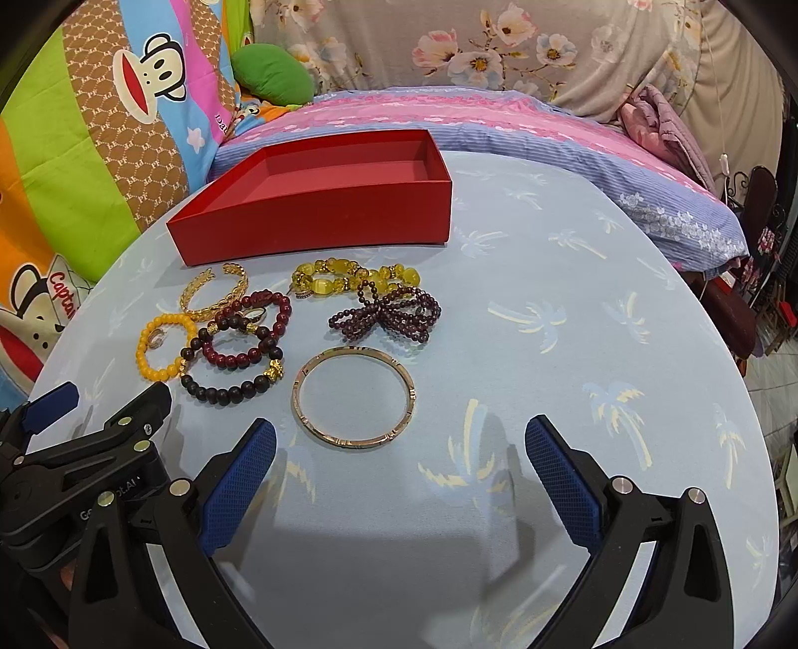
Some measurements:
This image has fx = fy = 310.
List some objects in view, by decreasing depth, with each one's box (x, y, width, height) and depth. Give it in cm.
translucent yellow bead bracelet: [291, 258, 130, 41]; 20.6 cm
red box: [167, 130, 285, 136]; 19.1 cm
gold bangle: [179, 263, 69, 59]; 18.5 cm
dark red bead bracelet: [329, 279, 112, 64]; 18.5 cm
translucent yellow bead bracelet: [136, 314, 62, 67]; 18.0 cm
dark red bead bracelet: [191, 291, 101, 79]; 16.7 cm

